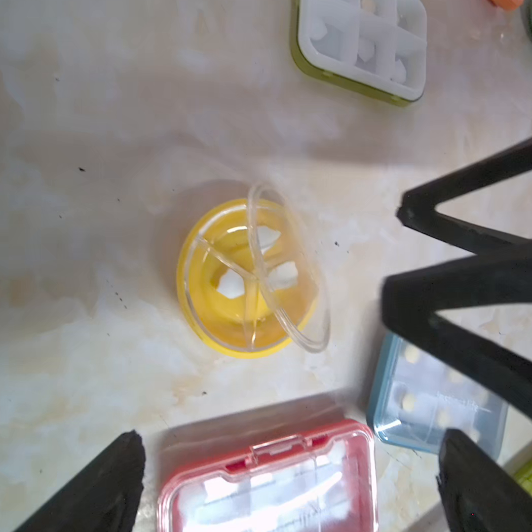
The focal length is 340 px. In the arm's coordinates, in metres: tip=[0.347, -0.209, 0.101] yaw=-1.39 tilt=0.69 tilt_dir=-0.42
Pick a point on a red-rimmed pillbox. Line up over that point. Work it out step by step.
Red-rimmed pillbox: at (266, 499)
Going straight down, the gripper lands at: (212, 384)
Offset right in the picture ≈ 0.026 m
Offset up in the picture ≈ -0.056 m
Picture right, in the arm's axes = (cos(yaw), sin(yaw)) = (cos(-1.39), sin(-1.39)) = (0.180, -0.984)
Picture up, in the arm's axes = (-sin(yaw), cos(yaw)) = (0.984, 0.180)
Move = offset right × picture right + offset up × picture up = 0.026 × (0.180, -0.984) + (-0.056) × (0.984, 0.180) = (-0.050, -0.036) m
Target = tip + move = (0.347, -0.209) + (-0.050, -0.036) = (0.297, -0.245) m
Distance to move = √((-0.050)² + (-0.036)²) = 0.062 m
Lined up before the move (within 0.02 m)? 0.062 ≥ 0.02, so no
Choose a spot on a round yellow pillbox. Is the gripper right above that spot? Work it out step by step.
Round yellow pillbox: at (239, 283)
Going straight down, the gripper lands at: (212, 384)
Offset right in the picture ≈ 0.013 m
Offset up in the picture ≈ 0.047 m
Picture right, in the arm's axes = (cos(yaw), sin(yaw)) = (cos(-1.39), sin(-1.39)) = (0.180, -0.984)
Picture up, in the arm's axes = (-sin(yaw), cos(yaw)) = (0.984, 0.180)
Move = offset right × picture right + offset up × picture up = 0.013 × (0.180, -0.984) + 0.047 × (0.984, 0.180) = (0.049, -0.004) m
Target = tip + move = (0.347, -0.209) + (0.049, -0.004) = (0.396, -0.213) m
Distance to move = √(0.049² + (-0.004)²) = 0.049 m
Lined up (within 0.02 m)? 0.049 ≥ 0.02, so no
